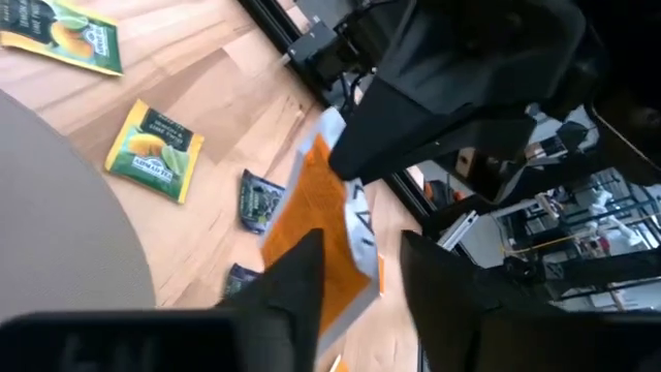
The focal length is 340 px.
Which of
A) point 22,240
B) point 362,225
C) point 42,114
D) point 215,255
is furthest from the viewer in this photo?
point 215,255

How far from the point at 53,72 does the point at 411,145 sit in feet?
0.92

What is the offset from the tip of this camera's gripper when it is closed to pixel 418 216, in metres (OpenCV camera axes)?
(0.160, 0.035, 0.557)

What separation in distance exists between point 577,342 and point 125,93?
34.1cm

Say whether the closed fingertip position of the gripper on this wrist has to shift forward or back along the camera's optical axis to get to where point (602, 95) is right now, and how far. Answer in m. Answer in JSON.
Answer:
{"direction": "forward", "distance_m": 0.023}

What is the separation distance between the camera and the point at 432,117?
0.359 ft

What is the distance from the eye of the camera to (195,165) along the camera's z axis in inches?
12.39

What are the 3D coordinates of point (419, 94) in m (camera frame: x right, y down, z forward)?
(0.029, -0.032, 0.113)

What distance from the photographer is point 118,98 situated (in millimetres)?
281

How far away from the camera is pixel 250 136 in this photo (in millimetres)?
391

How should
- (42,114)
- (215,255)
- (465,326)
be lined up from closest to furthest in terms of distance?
(465,326), (42,114), (215,255)

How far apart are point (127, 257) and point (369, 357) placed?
289 mm

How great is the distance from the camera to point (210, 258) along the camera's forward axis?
0.943ft

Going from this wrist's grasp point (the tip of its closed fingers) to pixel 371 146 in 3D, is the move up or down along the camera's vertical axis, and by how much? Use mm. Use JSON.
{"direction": "up", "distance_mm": 34}

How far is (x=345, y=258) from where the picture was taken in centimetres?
10.6

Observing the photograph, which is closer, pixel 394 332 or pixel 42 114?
pixel 42 114

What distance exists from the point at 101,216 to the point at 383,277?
0.37 meters

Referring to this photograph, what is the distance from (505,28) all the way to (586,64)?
0.04 metres

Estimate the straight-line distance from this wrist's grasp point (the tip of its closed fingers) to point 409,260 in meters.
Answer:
0.02

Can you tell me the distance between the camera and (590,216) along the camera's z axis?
3.79m

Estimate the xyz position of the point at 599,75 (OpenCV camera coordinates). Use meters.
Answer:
(0.101, -0.043, 0.125)

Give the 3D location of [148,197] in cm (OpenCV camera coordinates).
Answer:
(-14.8, 0.7, 26.6)

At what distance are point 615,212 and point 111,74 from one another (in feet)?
15.49

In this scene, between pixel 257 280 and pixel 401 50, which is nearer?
pixel 257 280

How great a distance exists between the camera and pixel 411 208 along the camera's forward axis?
0.66 metres

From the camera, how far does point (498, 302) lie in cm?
6.0

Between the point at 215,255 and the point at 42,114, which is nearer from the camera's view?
the point at 42,114
